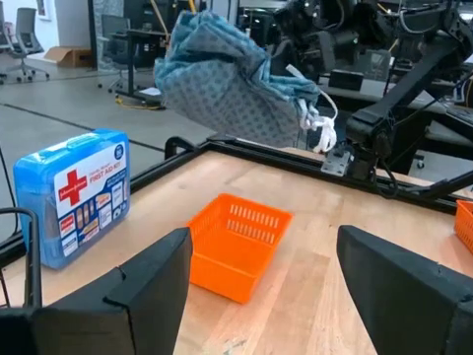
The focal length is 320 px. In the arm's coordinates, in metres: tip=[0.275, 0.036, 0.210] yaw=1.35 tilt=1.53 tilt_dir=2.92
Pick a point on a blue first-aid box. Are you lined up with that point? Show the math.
Blue first-aid box: at (72, 187)
Where the gripper would land if lowered straight down: below the image
Error right in the image ≈ -0.182 m
Error up in the image ≈ 0.236 m
Image right, in the arm's axes = (cos(yaw), sin(yaw)) = (cos(1.35), sin(1.35)) = (0.219, 0.976)
Image up, in the arm's axes = (-sin(yaw), cos(yaw)) = (-0.976, 0.219)
Move = error right × image right + error up × image up = -0.182 × (0.219, 0.976) + 0.236 × (-0.976, 0.219) = (-0.270, -0.126) m
Target = tip + move = (0.275, 0.036) + (-0.270, -0.126) = (0.005, -0.090) m
Length of the move = √((-0.270)² + (-0.126)²) = 0.298 m
Lined up (within 0.02 m)? 0.298 ≥ 0.02, so no
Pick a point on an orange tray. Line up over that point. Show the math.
Orange tray: at (238, 227)
Where the gripper would land if lowered straight down: below the image
Error right in the image ≈ 0.021 m
Error up in the image ≈ 0.332 m
Image right, in the arm's axes = (cos(yaw), sin(yaw)) = (cos(1.35), sin(1.35)) = (0.219, 0.976)
Image up, in the arm's axes = (-sin(yaw), cos(yaw)) = (-0.976, 0.219)
Move = error right × image right + error up × image up = 0.021 × (0.219, 0.976) + 0.332 × (-0.976, 0.219) = (-0.319, 0.093) m
Target = tip + move = (0.275, 0.036) + (-0.319, 0.093) = (-0.044, 0.129) m
Length of the move = √((-0.319)² + 0.093²) = 0.332 m
Lined up to begin with (within 0.02 m)? 0.332 ≥ 0.02, so no
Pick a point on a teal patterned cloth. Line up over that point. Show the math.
Teal patterned cloth: at (219, 87)
Where the gripper would land if lowered straight down: below the image
Error right in the image ≈ -0.038 m
Error up in the image ≈ 0.397 m
Image right, in the arm's axes = (cos(yaw), sin(yaw)) = (cos(1.35), sin(1.35)) = (0.219, 0.976)
Image up, in the arm's axes = (-sin(yaw), cos(yaw)) = (-0.976, 0.219)
Move = error right × image right + error up × image up = -0.038 × (0.219, 0.976) + 0.397 × (-0.976, 0.219) = (-0.396, 0.050) m
Target = tip + move = (0.275, 0.036) + (-0.396, 0.050) = (-0.121, 0.086) m
Length of the move = √((-0.396)² + 0.050²) = 0.399 m
Lined up to begin with (within 0.02 m)? 0.399 ≥ 0.02, so no
